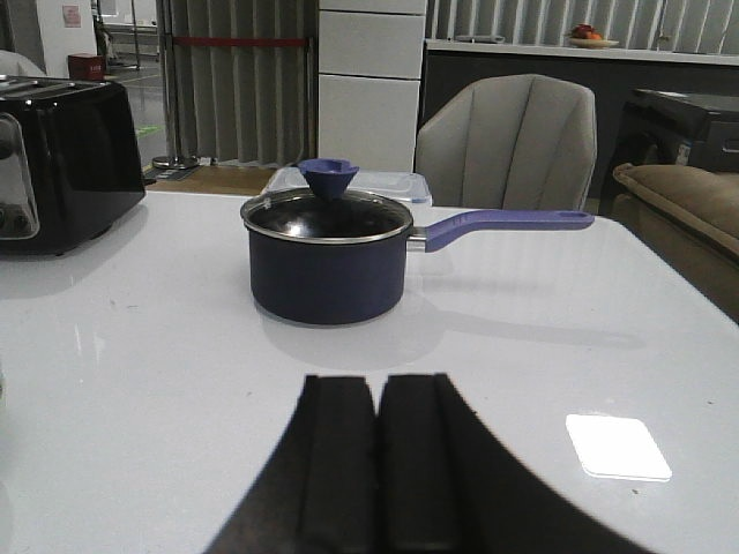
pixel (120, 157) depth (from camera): 75.1 cm
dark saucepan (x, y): (326, 260)
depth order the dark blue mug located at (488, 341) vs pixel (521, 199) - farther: not in this picture
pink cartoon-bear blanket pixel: not in the image
